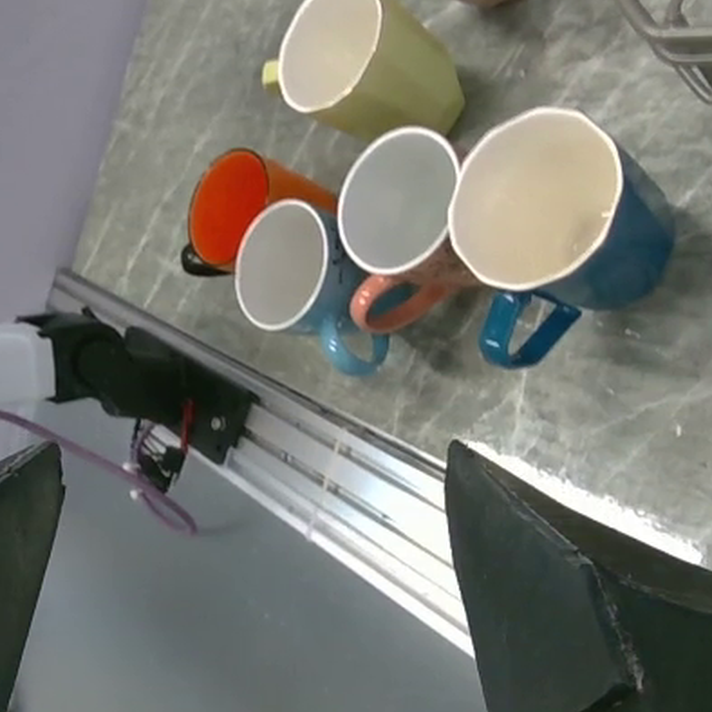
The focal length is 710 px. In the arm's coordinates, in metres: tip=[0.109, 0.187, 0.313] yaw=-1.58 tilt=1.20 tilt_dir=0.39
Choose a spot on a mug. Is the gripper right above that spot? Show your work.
Mug: pixel (559, 221)
Going straight down, the gripper lands at: (698, 474)
Gap right in the image ≈ -0.025 m
Gap up in the image ≈ 0.118 m
Image right, in the arm's axes = (cos(yaw), sin(yaw)) = (cos(-1.58), sin(-1.58)) = (-0.009, -1.000)
Image up, in the arm's axes = (-sin(yaw), cos(yaw)) = (1.000, -0.009)
Move = gap right · image right + gap up · image up = -0.025 · (-0.009, -1.000) + 0.118 · (1.000, -0.009) = (0.118, 0.024) m
Target = tip + move = (0.109, 0.187) + (0.118, 0.024) = (0.227, 0.211) m
Length of the move = √(0.118² + 0.024²) = 0.120 m
Lined up (within 0.02 m)? 0.120 ≥ 0.02, so no
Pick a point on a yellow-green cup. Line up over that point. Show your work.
Yellow-green cup: pixel (342, 51)
Going straight down, the gripper lands at: (698, 474)
Gap right in the image ≈ -0.158 m
Gap up in the image ≈ 0.270 m
Image right, in the arm's axes = (cos(yaw), sin(yaw)) = (cos(-1.58), sin(-1.58)) = (-0.009, -1.000)
Image up, in the arm's axes = (-sin(yaw), cos(yaw)) = (1.000, -0.009)
Move = gap right · image right + gap up · image up = -0.158 · (-0.009, -1.000) + 0.270 · (1.000, -0.009) = (0.271, 0.156) m
Target = tip + move = (0.109, 0.187) + (0.271, 0.156) = (0.380, 0.343) m
Length of the move = √(0.271² + 0.156²) = 0.313 m
Lined up before the move (within 0.02 m)? 0.313 ≥ 0.02, so no
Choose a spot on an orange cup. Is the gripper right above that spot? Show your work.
Orange cup: pixel (243, 181)
Going straight down, the gripper lands at: (698, 474)
Gap right in the image ≈ -0.273 m
Gap up in the image ≈ 0.222 m
Image right, in the arm's axes = (cos(yaw), sin(yaw)) = (cos(-1.58), sin(-1.58)) = (-0.009, -1.000)
Image up, in the arm's axes = (-sin(yaw), cos(yaw)) = (1.000, -0.009)
Move = gap right · image right + gap up · image up = -0.273 · (-0.009, -1.000) + 0.222 · (1.000, -0.009) = (0.224, 0.271) m
Target = tip + move = (0.109, 0.187) + (0.224, 0.271) = (0.333, 0.458) m
Length of the move = √(0.224² + 0.271²) = 0.352 m
Lined up (within 0.02 m)? 0.352 ≥ 0.02, so no
